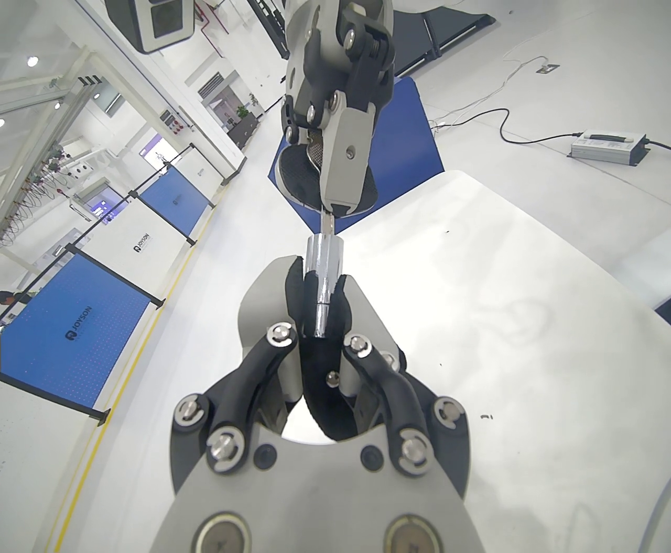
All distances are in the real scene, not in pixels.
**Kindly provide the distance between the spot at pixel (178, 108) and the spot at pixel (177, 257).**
3.17 m

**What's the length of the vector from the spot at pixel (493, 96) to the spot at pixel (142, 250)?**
4.24 m

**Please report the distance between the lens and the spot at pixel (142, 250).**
3.40 m

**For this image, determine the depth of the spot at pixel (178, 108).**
4.77 m

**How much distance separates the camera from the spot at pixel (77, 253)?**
2.70 m

